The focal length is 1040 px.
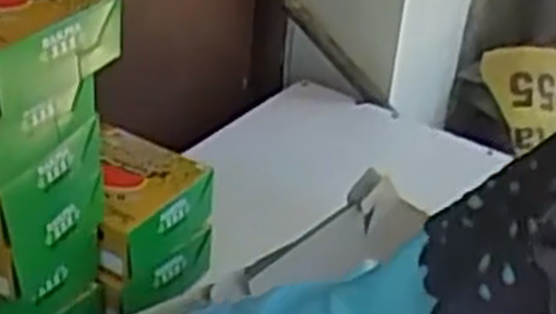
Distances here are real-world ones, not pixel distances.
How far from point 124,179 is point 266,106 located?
1.116 ft

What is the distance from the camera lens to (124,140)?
0.949 meters

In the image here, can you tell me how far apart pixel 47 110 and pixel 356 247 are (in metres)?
0.307

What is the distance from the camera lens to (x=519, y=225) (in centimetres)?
33.6

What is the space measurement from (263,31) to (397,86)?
17.9 centimetres

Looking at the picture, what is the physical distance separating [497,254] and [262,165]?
0.823 m

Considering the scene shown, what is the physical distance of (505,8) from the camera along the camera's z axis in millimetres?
1522

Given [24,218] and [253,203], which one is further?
[253,203]

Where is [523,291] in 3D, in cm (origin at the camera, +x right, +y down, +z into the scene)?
(7.7, 4.3, 33.8)

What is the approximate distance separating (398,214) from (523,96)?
0.489 meters

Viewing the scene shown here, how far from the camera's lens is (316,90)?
1.276m

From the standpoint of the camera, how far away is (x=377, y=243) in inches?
35.96

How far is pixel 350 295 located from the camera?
42.2 centimetres

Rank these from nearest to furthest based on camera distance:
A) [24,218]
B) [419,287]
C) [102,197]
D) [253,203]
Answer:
[419,287]
[24,218]
[102,197]
[253,203]

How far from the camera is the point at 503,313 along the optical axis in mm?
342

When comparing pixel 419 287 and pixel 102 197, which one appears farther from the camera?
pixel 102 197

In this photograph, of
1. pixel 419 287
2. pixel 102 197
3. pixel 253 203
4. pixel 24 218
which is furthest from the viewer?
pixel 253 203

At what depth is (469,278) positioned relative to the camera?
14.11 inches

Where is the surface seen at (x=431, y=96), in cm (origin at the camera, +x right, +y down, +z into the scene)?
(19.0, -7.5, 134.2)

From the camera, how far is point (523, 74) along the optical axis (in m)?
1.346

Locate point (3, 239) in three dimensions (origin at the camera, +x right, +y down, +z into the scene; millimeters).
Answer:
(-201, 61, 743)

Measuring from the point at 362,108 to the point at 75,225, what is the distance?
1.713 feet
